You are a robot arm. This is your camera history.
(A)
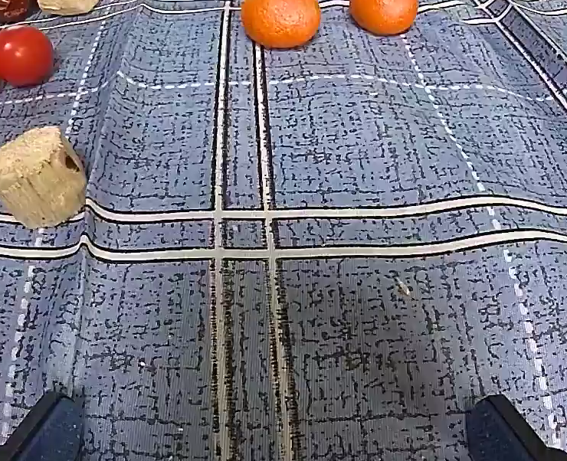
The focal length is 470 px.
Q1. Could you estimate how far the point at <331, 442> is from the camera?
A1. around 0.106 m

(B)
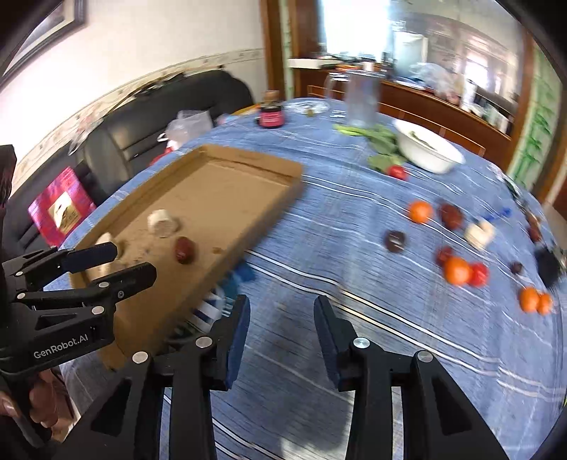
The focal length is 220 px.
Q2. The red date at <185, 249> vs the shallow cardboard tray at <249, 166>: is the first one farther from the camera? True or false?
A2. false

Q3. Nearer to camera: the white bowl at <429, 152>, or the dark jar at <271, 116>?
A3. the white bowl

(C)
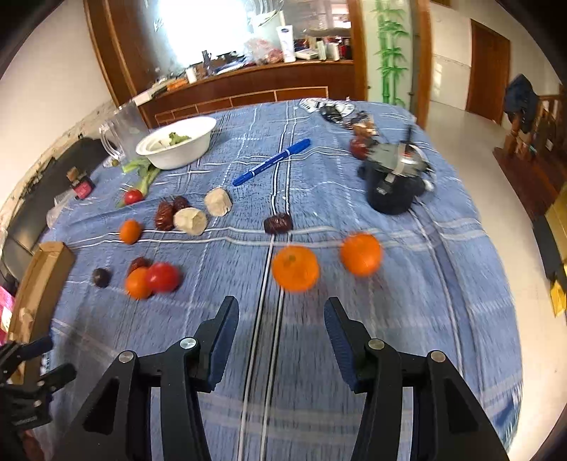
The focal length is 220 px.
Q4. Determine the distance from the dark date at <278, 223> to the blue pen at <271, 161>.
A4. around 0.127 m

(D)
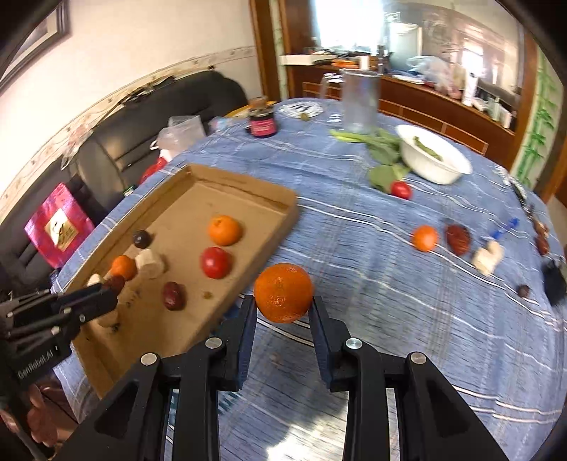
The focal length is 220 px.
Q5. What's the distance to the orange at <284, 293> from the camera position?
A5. around 0.106 m

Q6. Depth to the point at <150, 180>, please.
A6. around 0.360 m

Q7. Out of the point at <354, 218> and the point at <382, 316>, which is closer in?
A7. the point at <382, 316>

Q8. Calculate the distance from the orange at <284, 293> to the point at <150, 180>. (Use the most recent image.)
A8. around 0.391 m

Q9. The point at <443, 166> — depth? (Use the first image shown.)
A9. around 0.157 m

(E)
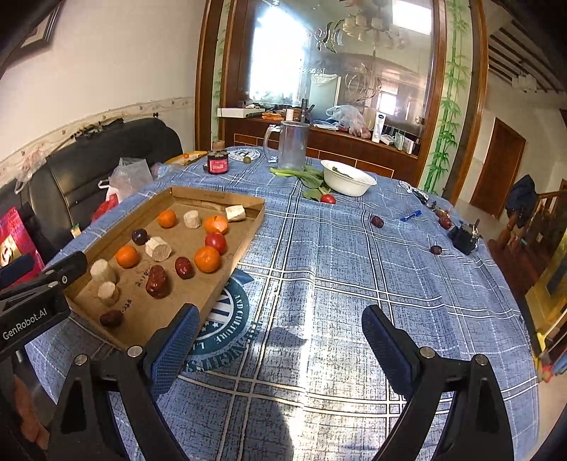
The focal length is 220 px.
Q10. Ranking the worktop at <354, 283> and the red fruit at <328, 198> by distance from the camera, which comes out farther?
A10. the red fruit

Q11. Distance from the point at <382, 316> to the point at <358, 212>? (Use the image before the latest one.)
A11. around 0.137 m

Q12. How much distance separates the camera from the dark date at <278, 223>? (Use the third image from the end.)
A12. around 0.201 m

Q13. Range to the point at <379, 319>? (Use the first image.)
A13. around 0.126 m

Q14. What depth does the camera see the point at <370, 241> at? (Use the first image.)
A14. around 0.142 m

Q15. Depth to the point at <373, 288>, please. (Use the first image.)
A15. around 0.132 m

